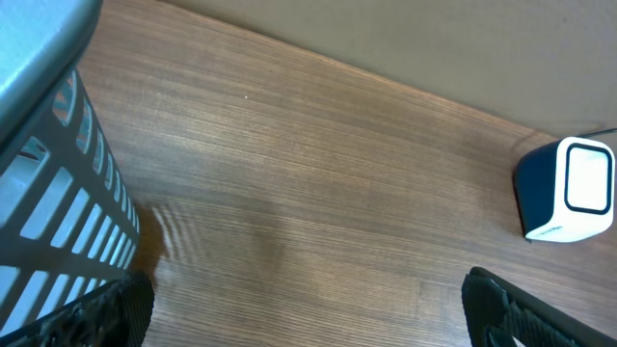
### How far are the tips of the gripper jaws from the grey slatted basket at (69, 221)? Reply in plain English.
My estimate: 0.119 meters.

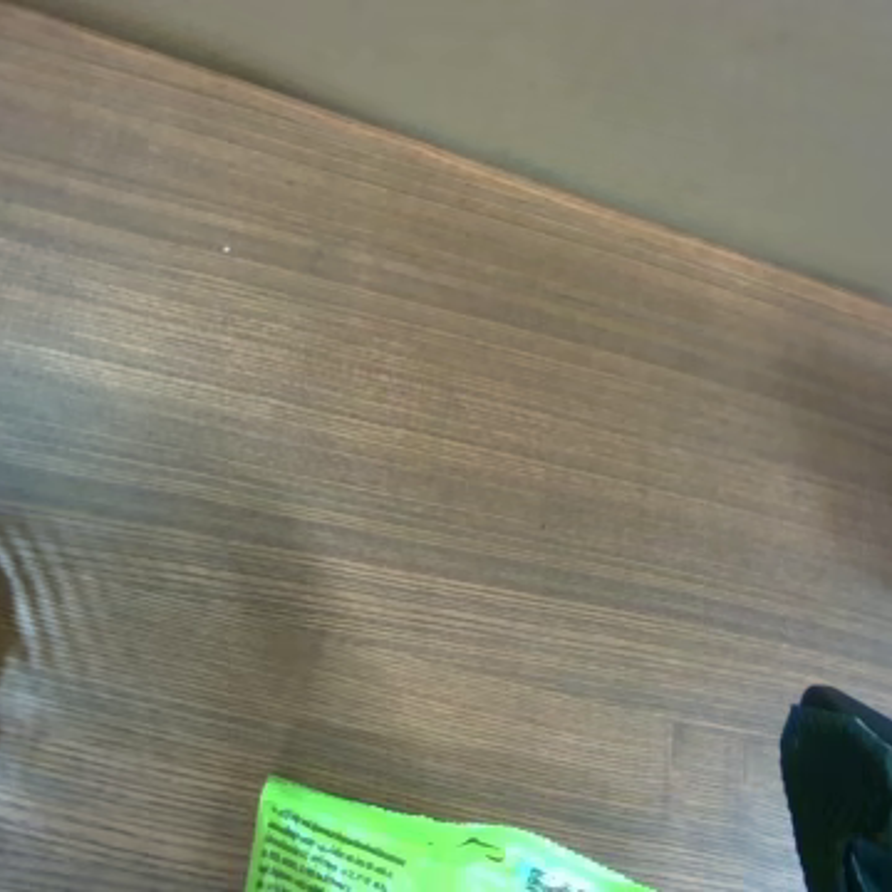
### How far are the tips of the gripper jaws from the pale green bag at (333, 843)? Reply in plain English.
My estimate: 0.226 meters.

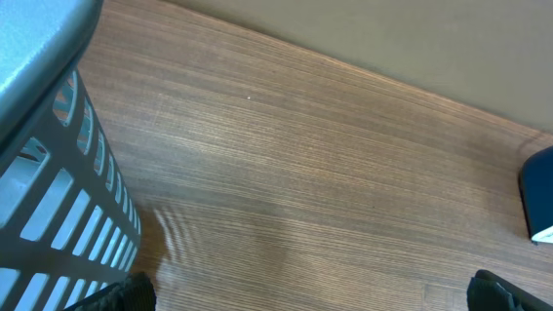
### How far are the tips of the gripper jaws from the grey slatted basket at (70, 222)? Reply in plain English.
My estimate: 0.119 meters.

